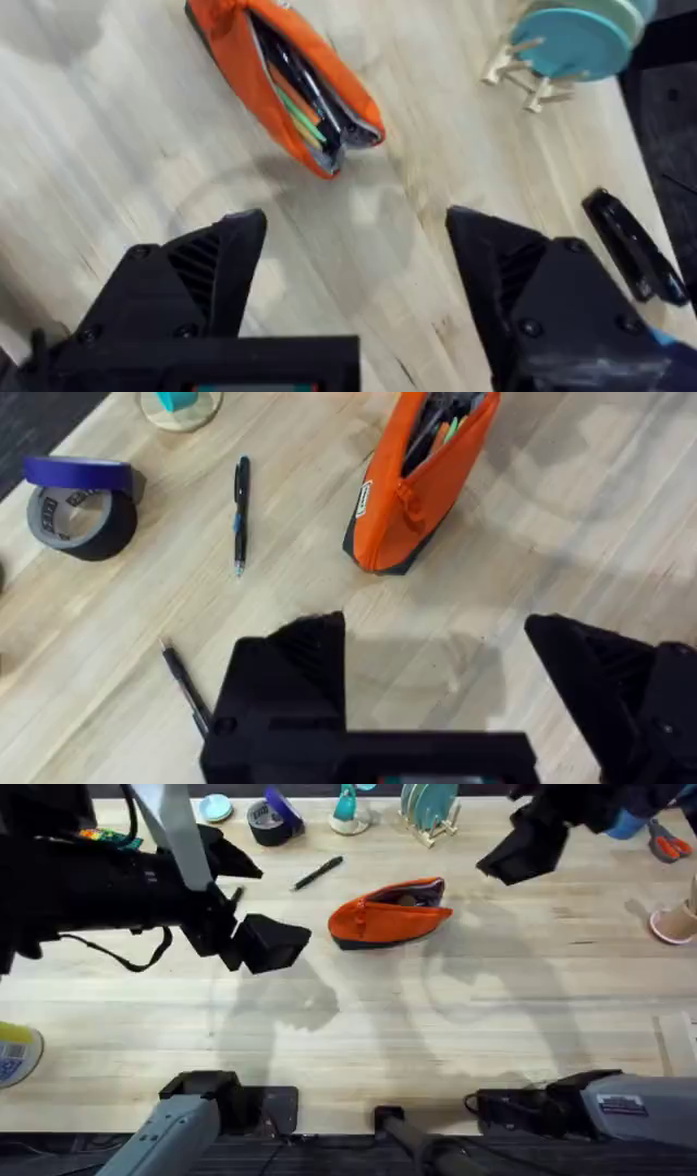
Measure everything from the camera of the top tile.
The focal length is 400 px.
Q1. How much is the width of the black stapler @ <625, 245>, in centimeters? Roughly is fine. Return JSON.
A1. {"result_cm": 6}

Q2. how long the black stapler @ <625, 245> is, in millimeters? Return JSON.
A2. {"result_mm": 171}

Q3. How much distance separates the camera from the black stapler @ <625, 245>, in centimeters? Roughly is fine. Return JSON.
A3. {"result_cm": 53}

